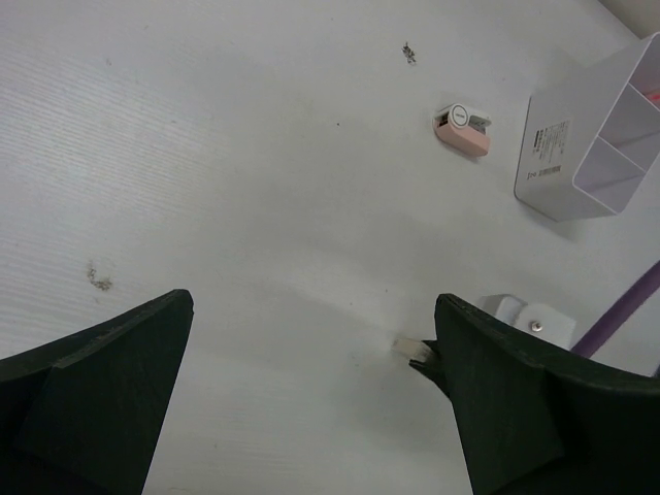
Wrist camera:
In this picture, how far from the camera is pixel (607, 454)? Give it in mm. Digits only.
Answer:
60
Which lies at a shorter distance from the camera: pixel (604, 275) or pixel (383, 24)?
Answer:
pixel (383, 24)
Estimate how far from the lens the white divided box at pixel (547, 150) is. Give it in mm. Digits only.
Answer:
443
how far is it the white divided box at pixel (547, 150) to pixel (383, 24)
Give it in mm. Digits only.
Answer:
224
Distance of pixel (63, 386) from the lens? Give it in mm. Digits only.
Answer:
78
